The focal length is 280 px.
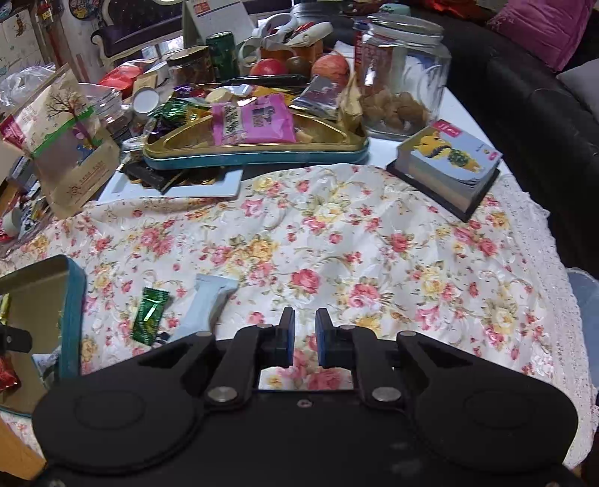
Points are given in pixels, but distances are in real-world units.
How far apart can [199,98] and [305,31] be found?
14.93 inches

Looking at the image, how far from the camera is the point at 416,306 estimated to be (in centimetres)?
24.5

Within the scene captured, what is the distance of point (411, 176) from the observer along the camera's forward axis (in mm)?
336

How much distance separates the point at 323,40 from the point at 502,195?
63.9 centimetres

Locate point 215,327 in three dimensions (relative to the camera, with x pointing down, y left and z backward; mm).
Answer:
(74, 83, -237)

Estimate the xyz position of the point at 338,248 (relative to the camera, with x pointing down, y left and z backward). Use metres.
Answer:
(0.002, -0.031, -0.278)

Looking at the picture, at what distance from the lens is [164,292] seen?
0.818ft

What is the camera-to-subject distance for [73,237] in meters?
0.307

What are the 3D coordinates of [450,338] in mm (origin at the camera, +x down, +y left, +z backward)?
(84, -129, -219)

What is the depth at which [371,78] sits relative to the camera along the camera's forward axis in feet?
1.105

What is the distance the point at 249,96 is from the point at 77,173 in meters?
0.294

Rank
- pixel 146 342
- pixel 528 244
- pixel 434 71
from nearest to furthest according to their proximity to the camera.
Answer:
pixel 146 342 → pixel 528 244 → pixel 434 71

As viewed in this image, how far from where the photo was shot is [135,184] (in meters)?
0.364

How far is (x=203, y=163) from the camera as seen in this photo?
0.320m

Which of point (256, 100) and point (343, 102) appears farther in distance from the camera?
point (343, 102)

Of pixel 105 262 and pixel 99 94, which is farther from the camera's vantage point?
pixel 99 94

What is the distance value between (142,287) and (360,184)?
0.907ft

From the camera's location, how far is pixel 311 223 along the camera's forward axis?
0.299m

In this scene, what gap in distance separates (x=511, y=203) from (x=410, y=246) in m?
0.181

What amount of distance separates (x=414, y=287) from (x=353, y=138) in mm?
199

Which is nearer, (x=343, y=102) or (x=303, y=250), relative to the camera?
(x=303, y=250)

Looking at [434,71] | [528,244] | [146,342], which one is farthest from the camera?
[434,71]

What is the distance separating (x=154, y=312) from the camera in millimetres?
236
